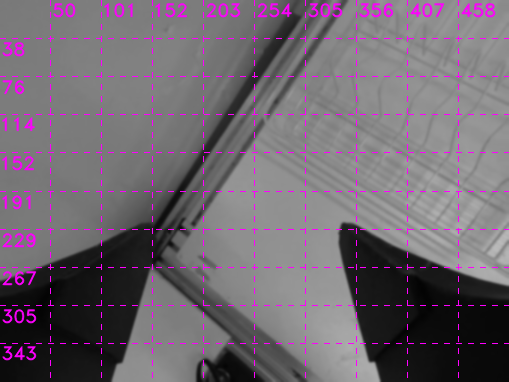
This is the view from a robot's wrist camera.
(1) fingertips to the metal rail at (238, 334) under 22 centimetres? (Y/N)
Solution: N
